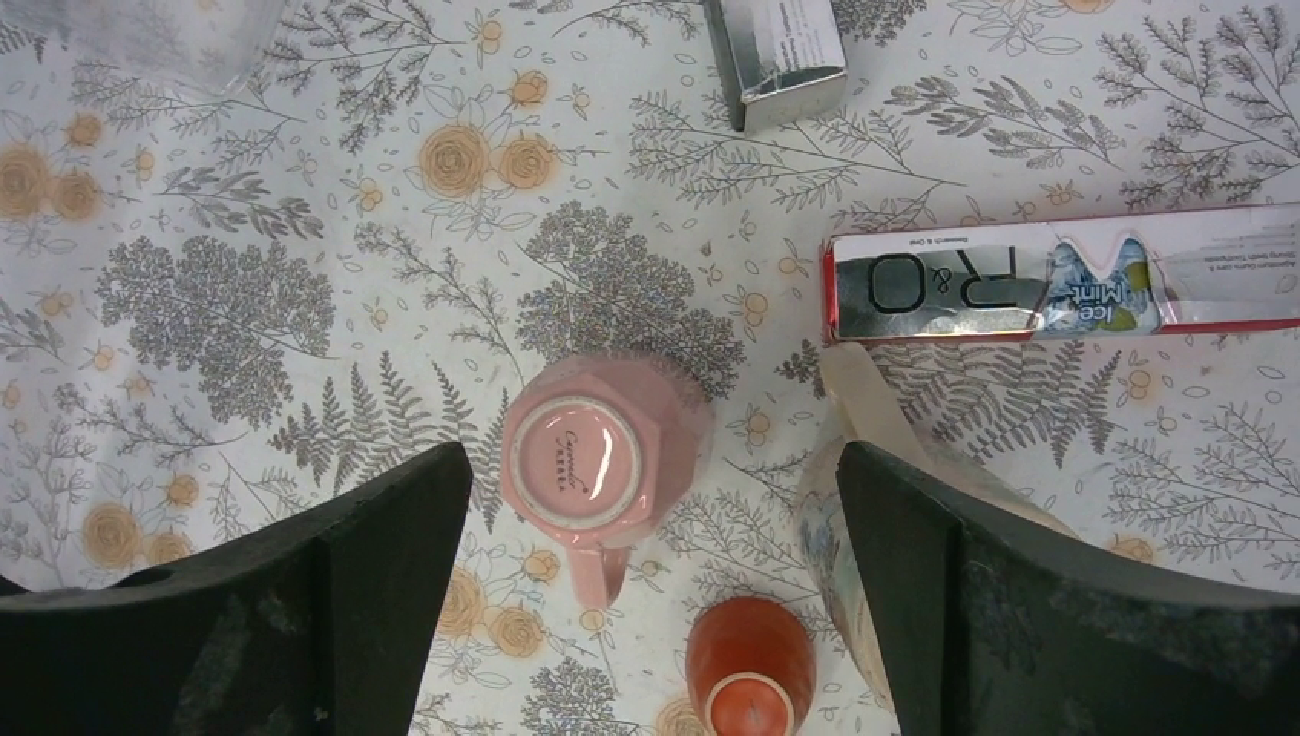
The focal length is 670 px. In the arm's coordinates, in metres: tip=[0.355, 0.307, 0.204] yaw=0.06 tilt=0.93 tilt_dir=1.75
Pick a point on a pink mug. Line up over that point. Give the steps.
Pink mug: at (607, 440)
Spot straight below the gripper: (719, 427)
Error right in the picture: about -0.030 m
Error up in the picture: about 0.000 m
Picture right, in the arm's axes = (cos(yaw), sin(yaw)) = (cos(0.06), sin(0.06)) = (0.998, 0.060)
Picture up, in the arm's axes = (-sin(yaw), cos(yaw)) = (-0.060, 0.998)
Move = error right * picture right + error up * picture up = -0.030 * (0.998, 0.060) + 0.000 * (-0.060, 0.998) = (-0.030, -0.002) m
Goal = tip + move = (0.355, 0.307) + (-0.030, -0.002) = (0.325, 0.305) m
Length of the move = sqrt((-0.030)^2 + (-0.002)^2) = 0.030 m
Lined up before moving (within 0.02 m)? 0.030 >= 0.02, so no
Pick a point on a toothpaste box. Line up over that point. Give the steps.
Toothpaste box: at (1171, 272)
Spot straight below the gripper: (719, 427)
Error right in the picture: about 0.188 m
Error up in the picture: about 0.065 m
Picture right, in the arm's axes = (cos(yaw), sin(yaw)) = (cos(0.06), sin(0.06)) = (0.998, 0.060)
Picture up, in the arm's axes = (-sin(yaw), cos(yaw)) = (-0.060, 0.998)
Move = error right * picture right + error up * picture up = 0.188 * (0.998, 0.060) + 0.065 * (-0.060, 0.998) = (0.184, 0.076) m
Goal = tip + move = (0.355, 0.307) + (0.184, 0.076) = (0.539, 0.383) m
Length of the move = sqrt(0.184^2 + 0.076^2) = 0.199 m
Lined up before moving (within 0.02 m)? 0.199 >= 0.02, so no
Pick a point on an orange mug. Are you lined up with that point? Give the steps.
Orange mug: at (751, 667)
Spot straight below the gripper: (719, 427)
Error right in the picture: about 0.017 m
Error up in the picture: about -0.101 m
Picture right, in the arm's axes = (cos(yaw), sin(yaw)) = (cos(0.06), sin(0.06)) = (0.998, 0.060)
Picture up, in the arm's axes = (-sin(yaw), cos(yaw)) = (-0.060, 0.998)
Move = error right * picture right + error up * picture up = 0.017 * (0.998, 0.060) + (-0.101) * (-0.060, 0.998) = (0.023, -0.100) m
Goal = tip + move = (0.355, 0.307) + (0.023, -0.100) = (0.378, 0.207) m
Length of the move = sqrt(0.023^2 + (-0.100)^2) = 0.103 m
Lined up (within 0.02 m)? 0.103 >= 0.02, so no
